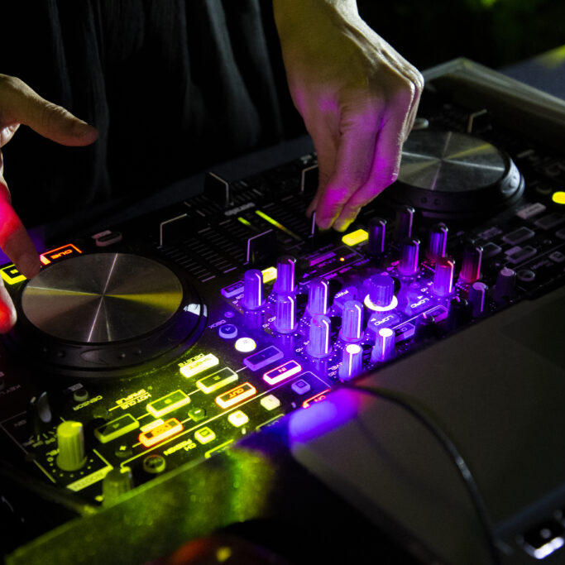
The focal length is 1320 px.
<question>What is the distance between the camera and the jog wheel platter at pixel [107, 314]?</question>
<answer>Roughly 37.3 in.</answer>
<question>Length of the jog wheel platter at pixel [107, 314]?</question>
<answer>5.2 in.</answer>
